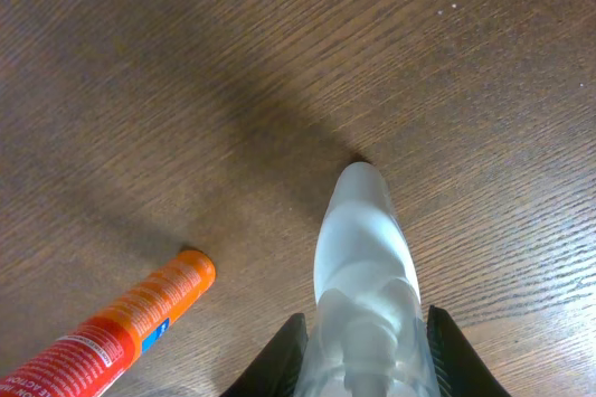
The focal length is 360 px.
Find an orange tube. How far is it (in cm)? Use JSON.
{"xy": [69, 374], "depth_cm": 13.1}
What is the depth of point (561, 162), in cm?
18.3
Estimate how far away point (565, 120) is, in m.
0.18
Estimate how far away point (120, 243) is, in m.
0.23
